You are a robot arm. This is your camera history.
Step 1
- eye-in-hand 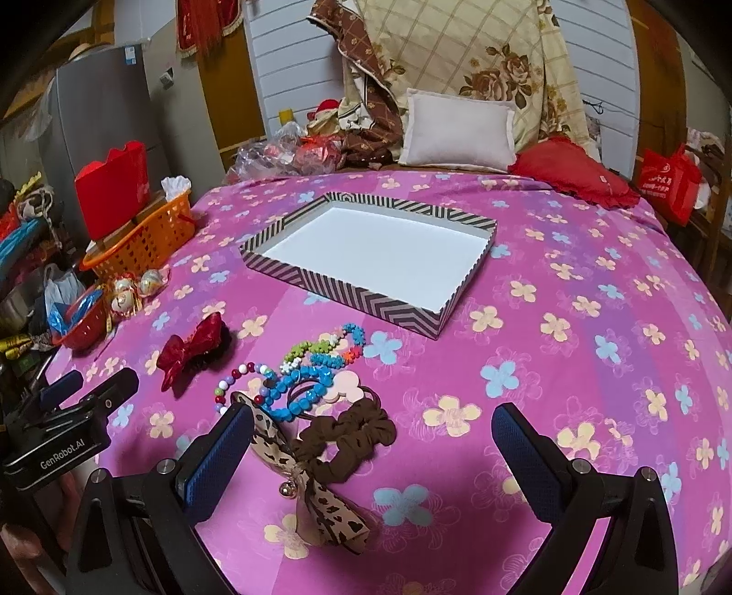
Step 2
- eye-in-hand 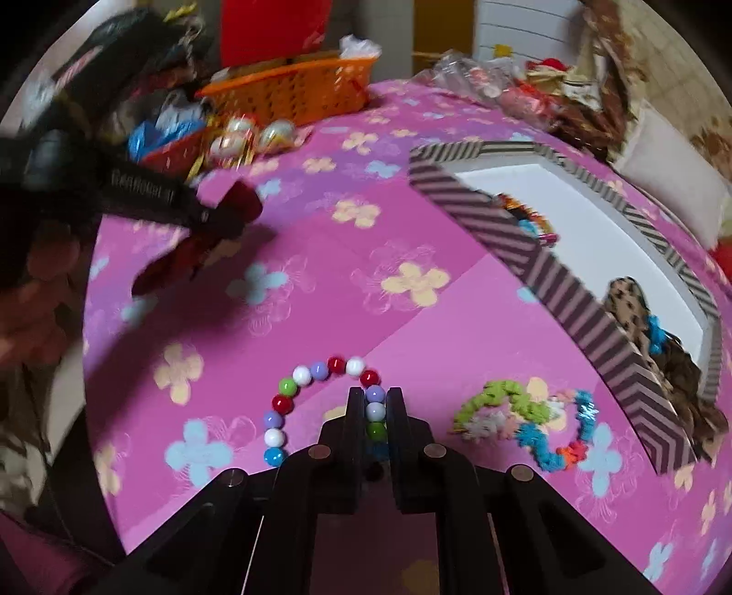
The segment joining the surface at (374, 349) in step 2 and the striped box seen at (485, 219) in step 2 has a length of 12.2 cm.
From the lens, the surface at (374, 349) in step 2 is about 15.0 cm away.
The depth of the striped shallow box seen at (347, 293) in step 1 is 30.3 cm.
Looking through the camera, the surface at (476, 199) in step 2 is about 17.7 cm away.
